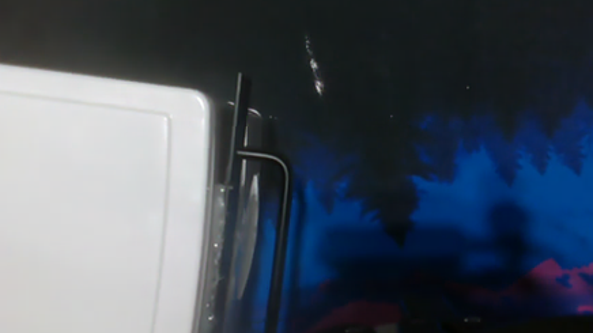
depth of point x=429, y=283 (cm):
44.5
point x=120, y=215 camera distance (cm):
24.5
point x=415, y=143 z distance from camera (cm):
44.1
